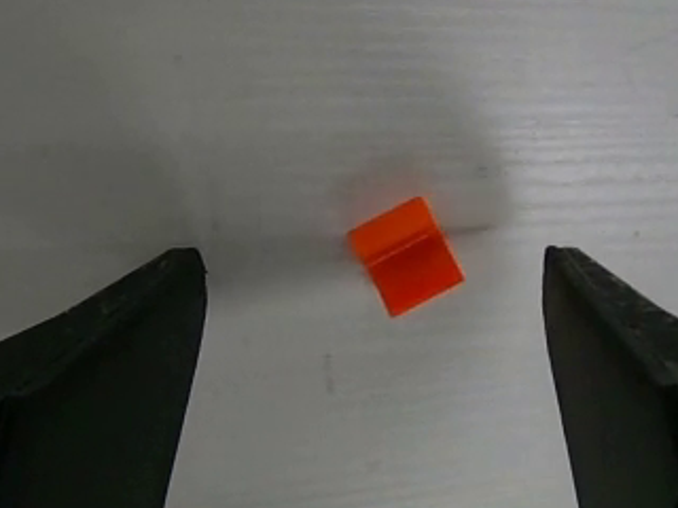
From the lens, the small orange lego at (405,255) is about 15.6 cm away.
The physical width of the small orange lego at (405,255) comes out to 1.7 cm.
